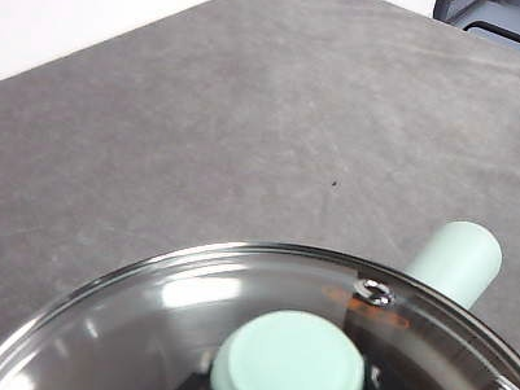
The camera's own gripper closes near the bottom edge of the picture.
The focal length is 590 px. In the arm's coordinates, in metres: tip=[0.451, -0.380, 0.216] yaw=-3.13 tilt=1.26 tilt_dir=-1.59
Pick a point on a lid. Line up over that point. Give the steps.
Lid: at (126, 354)
Spot straight below the gripper: (294, 377)
Gap right in the picture ≈ -0.047 m
Gap up in the picture ≈ 0.036 m
Picture right, in the arm's axes = (cos(yaw), sin(yaw)) = (cos(-3.13), sin(-3.13)) = (-1.000, -0.012)
Picture up, in the arm's axes = (-sin(yaw), cos(yaw)) = (0.012, -1.000)
Move = gap right × picture right + gap up × picture up = -0.047 × (-1.000, -0.012) + 0.036 × (0.012, -1.000) = (0.047, -0.035) m
New position = tip + move = (0.451, -0.380) + (0.047, -0.035) = (0.498, -0.415) m
Distance to move = √(0.047² + (-0.035)²) = 0.059 m
Lined up to begin with (within 0.02 m)? 0.059 ≥ 0.02, so no
